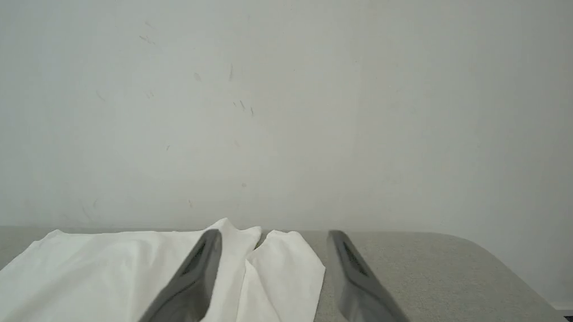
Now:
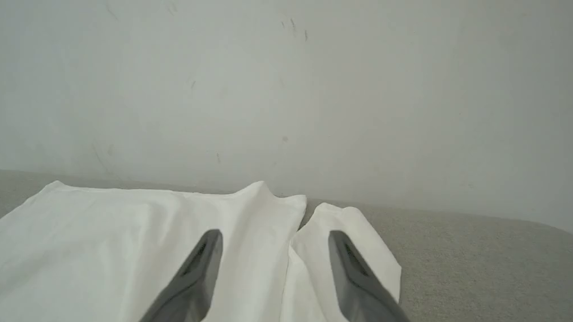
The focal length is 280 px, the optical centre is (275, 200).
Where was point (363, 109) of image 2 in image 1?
[300, 160]
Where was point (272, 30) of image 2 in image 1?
[227, 108]
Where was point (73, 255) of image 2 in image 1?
[82, 281]
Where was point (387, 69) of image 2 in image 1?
[313, 131]
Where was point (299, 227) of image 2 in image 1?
[254, 248]
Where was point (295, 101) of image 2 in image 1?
[249, 156]
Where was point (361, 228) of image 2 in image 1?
[300, 246]
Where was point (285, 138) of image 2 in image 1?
[243, 185]
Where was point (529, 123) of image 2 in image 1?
[419, 162]
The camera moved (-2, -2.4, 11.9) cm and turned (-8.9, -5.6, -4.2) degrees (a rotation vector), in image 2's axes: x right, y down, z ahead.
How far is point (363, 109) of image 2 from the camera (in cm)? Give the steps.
Same point in image 1: (300, 160)
Lens distortion: small
Without the rotation = (300, 160) rotated by (8.9, 5.6, 4.2) degrees = (334, 116)
Disparity in x = 334 - 363 = -29 px
Pixels from centre = 334 - 275 = 59 px
Depth = (focal length · move right - pixels from centre · move ahead) / disparity = (280 · (-2) - 59 · 11.9) / (-29) = (-560 - 702.1) / (-29) = -1262.1 / (-29) = 43.5 cm
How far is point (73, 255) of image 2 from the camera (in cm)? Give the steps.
Same point in image 1: (82, 281)
Lens distortion: small
Without the rotation = (82, 281) rotated by (8.9, 5.6, 4.2) degrees = (121, 220)
Disparity in x = 121 - 73 = 48 px
Pixels from centre = 121 - 275 = -154 px
Depth = (focal length · move right - pixels from centre · move ahead) / disparity = (280 · (-2) - (-154) · 11.9) / 48 = (-560 - (-1832.6)) / 48 = 1272.6 / 48 = 26.5 cm
